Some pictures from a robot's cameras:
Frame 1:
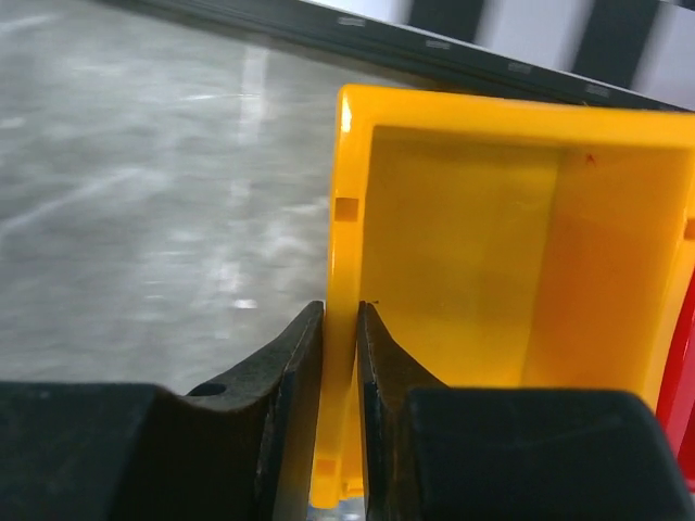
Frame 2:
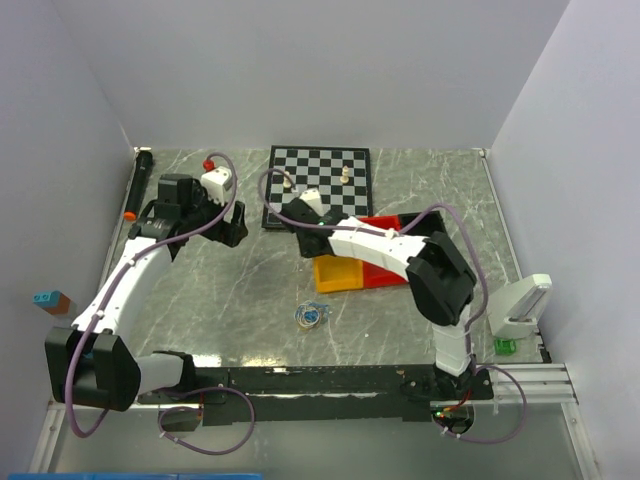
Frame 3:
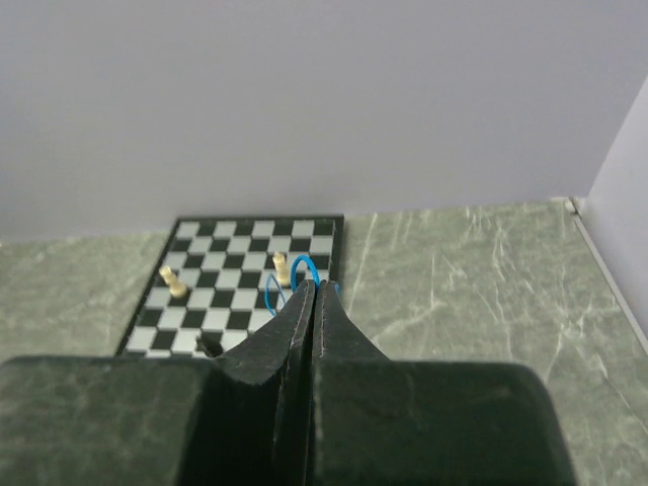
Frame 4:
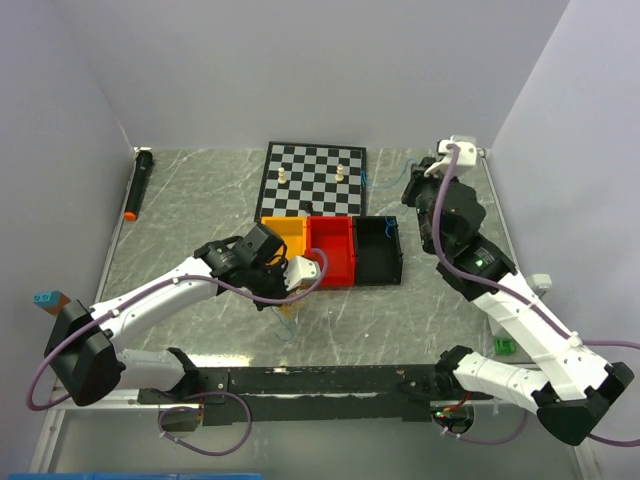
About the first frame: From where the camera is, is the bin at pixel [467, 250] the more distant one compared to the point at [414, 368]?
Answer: Yes
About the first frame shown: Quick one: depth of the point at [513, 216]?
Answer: 20.8 centimetres
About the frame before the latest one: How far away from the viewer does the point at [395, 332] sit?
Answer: 56.5 centimetres
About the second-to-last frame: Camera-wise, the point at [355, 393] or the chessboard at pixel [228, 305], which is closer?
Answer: The point at [355, 393]
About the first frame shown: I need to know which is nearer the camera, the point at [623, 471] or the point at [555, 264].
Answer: The point at [623, 471]
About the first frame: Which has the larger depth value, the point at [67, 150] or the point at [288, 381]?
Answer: The point at [67, 150]
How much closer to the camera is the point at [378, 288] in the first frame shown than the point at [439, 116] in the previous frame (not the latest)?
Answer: 37.1 centimetres
